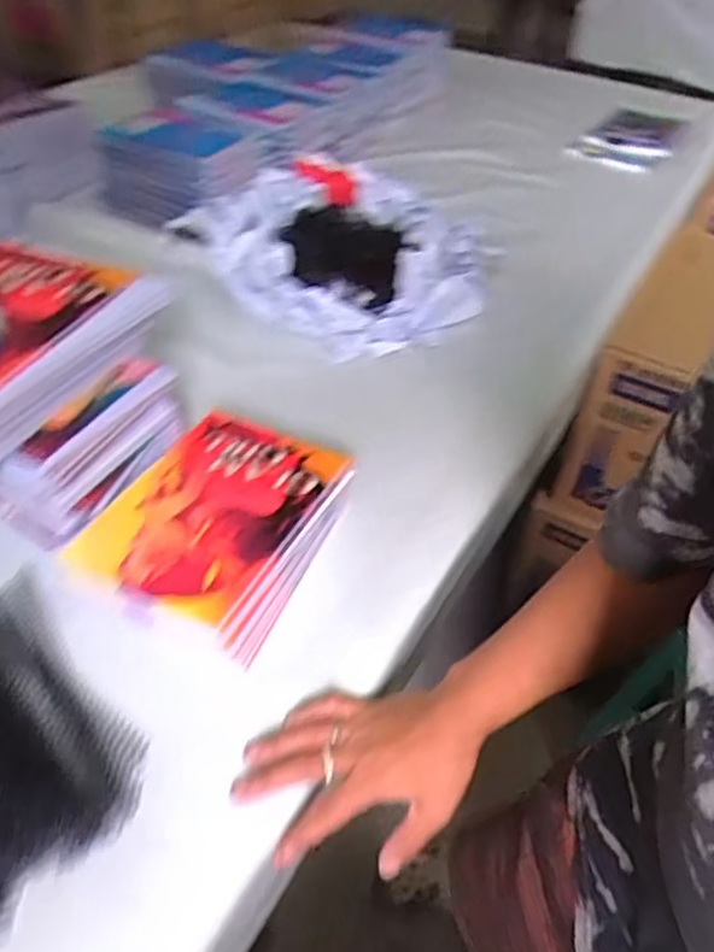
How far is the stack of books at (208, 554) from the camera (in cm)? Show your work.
Edge pixels: (344, 453), (229, 655)
Actual size: about 18.8 cm
Size in pixels = sqrt((344 - 229)^2 + (655 - 453)^2) = 232 px
Focal length: about 700 px
Distance = focal length * actual size / size in pixels = 700 * 18.8 / 232 = 56.7 cm
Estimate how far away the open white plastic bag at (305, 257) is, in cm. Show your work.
Edge pixels: (167, 226), (480, 311)
Actual size: about 40.6 cm
Size in pixels = sqrt((480 - 167)^2 + (311 - 226)^2) = 324 px
Distance = focal length * actual size / size in pixels = 700 * 40.6 / 324 = 87.7 cm
